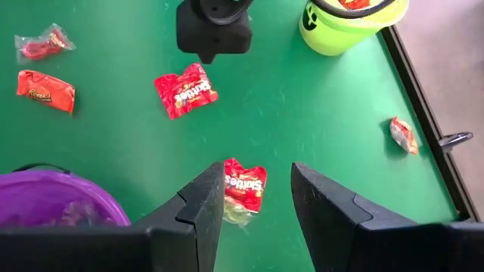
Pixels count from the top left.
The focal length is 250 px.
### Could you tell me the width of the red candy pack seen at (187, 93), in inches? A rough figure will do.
2

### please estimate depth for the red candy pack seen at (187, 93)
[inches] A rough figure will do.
15

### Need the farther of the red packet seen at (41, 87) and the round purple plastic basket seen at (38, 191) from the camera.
red packet

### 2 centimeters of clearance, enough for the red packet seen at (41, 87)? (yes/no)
No

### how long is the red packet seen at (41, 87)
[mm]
73

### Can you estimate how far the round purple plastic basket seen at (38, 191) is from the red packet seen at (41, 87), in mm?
162

